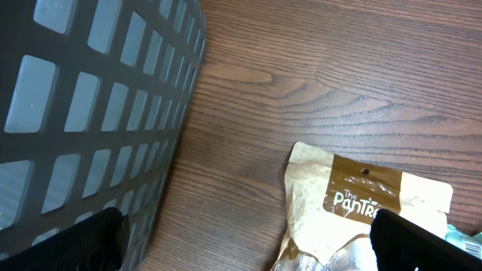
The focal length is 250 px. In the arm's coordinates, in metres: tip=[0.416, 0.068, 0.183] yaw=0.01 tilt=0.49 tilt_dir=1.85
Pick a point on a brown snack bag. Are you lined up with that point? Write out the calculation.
Brown snack bag: at (340, 188)
Where the gripper would land: (263, 168)
Offset right in the image ≈ 0.078 m
Offset up in the image ≈ -0.015 m
Image right, in the arm's axes = (cos(yaw), sin(yaw)) = (cos(0.01), sin(0.01)) = (1.000, 0.010)
Image up, in the arm's axes = (-sin(yaw), cos(yaw)) = (-0.010, 1.000)
Move = offset right · image right + offset up · image up = 0.078 · (1.000, 0.010) + (-0.015) · (-0.010, 1.000) = (0.078, -0.014) m
New position = tip + move = (0.416, 0.068) + (0.078, -0.014) = (0.494, 0.054) m
Distance to move = √(0.078² + (-0.014)²) = 0.079 m
Lined up (within 0.02 m)? 0.079 ≥ 0.02, so no
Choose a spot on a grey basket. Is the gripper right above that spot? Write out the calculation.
Grey basket: at (102, 56)
Where the gripper would land: (263, 168)
Offset right in the image ≈ -0.064 m
Offset up in the image ≈ 0.070 m
Image right, in the arm's axes = (cos(yaw), sin(yaw)) = (cos(0.01), sin(0.01)) = (1.000, 0.010)
Image up, in the arm's axes = (-sin(yaw), cos(yaw)) = (-0.010, 1.000)
Move = offset right · image right + offset up · image up = -0.064 · (1.000, 0.010) + 0.070 · (-0.010, 1.000) = (-0.065, 0.069) m
New position = tip + move = (0.416, 0.068) + (-0.065, 0.069) = (0.351, 0.137) m
Distance to move = √((-0.065)² + 0.069²) = 0.095 m
Lined up (within 0.02 m)? 0.095 ≥ 0.02, so no
